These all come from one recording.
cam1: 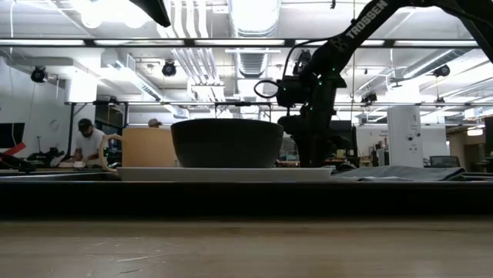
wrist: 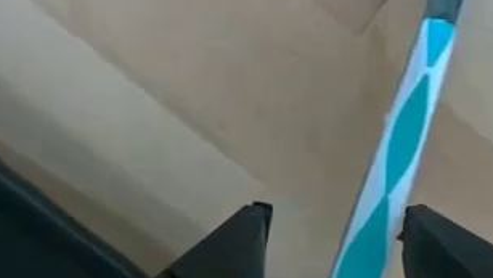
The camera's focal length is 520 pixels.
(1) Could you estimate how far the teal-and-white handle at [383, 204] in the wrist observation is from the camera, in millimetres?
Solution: ~98 millimeters.
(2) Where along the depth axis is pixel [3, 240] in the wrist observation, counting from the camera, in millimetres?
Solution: ~159 millimeters.
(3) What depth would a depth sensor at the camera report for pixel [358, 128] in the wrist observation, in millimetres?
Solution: ~124 millimeters.
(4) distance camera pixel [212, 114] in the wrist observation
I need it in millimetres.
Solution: ~134 millimeters.
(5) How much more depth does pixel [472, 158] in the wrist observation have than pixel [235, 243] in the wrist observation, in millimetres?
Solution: ~31 millimeters.
